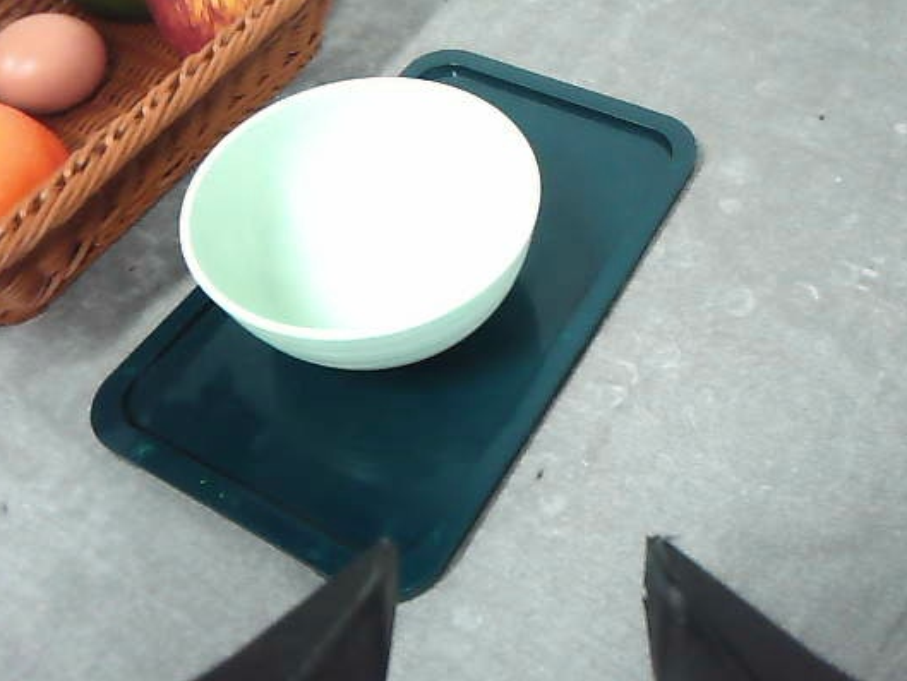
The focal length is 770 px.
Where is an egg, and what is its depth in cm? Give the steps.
Position in the image: (47, 59)
Endpoints: (44, 14), (44, 112)
Size in the image = 112 - 14 = 98 px
Physical size ≈ 4.7 cm
Depth = focal length × physical size / size in the image = 770 × 4.7 / 98 = 36.9 cm
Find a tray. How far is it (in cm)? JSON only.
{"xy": [328, 462], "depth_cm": 29.8}
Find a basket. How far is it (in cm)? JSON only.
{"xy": [162, 110], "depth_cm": 32.0}
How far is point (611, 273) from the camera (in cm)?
33.6
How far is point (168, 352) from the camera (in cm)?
32.8
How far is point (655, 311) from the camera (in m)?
0.333
